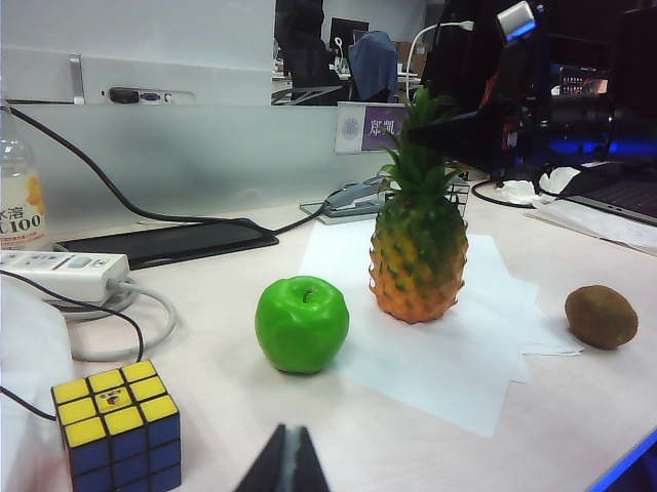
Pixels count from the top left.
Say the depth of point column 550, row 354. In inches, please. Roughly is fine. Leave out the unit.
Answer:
18
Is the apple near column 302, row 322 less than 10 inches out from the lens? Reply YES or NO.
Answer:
NO.
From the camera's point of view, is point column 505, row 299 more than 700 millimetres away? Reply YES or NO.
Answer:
NO.
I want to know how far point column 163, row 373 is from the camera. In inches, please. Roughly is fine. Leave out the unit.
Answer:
15
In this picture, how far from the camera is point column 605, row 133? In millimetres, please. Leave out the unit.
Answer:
366
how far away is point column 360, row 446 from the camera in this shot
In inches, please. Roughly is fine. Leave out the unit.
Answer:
13
